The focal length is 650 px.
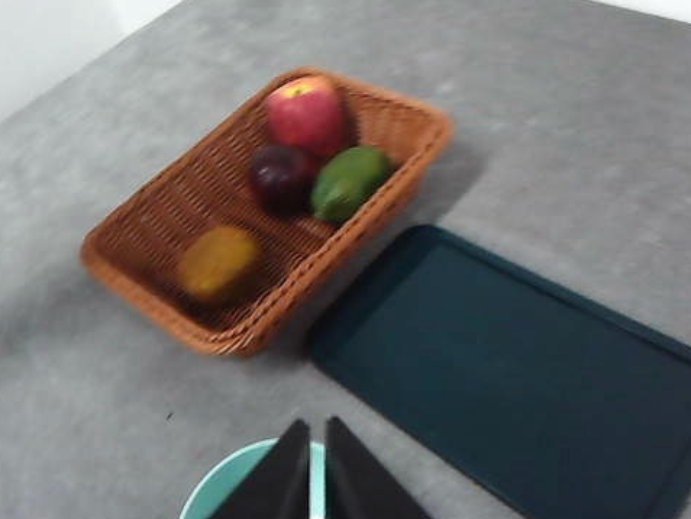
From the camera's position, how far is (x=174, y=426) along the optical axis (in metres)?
0.479

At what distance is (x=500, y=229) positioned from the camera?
55.0 centimetres

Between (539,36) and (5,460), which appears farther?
(539,36)

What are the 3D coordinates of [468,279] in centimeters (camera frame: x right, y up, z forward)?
(9.7, -1.6, 51.9)

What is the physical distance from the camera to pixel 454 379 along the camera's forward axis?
1.524ft

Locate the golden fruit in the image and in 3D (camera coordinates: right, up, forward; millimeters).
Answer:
[219,261], at (-98, -2, 504)

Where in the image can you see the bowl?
(207,499)

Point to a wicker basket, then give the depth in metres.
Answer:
(151, 221), 0.568 metres

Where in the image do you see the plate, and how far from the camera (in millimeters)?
(528, 380), 455 millimeters

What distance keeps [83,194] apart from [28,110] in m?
0.202

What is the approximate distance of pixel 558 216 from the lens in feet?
1.804

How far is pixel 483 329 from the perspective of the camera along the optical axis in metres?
0.487

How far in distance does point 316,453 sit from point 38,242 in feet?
1.232

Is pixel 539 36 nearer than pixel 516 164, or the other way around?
pixel 516 164

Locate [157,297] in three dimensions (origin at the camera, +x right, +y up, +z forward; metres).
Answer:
(-0.148, -0.030, 0.507)

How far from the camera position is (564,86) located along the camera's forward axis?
2.150ft

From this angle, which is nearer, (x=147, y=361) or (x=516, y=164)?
(x=147, y=361)

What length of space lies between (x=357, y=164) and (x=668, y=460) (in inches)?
12.02

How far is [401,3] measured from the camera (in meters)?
0.803

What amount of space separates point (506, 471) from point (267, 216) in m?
0.301

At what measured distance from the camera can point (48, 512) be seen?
0.450 metres
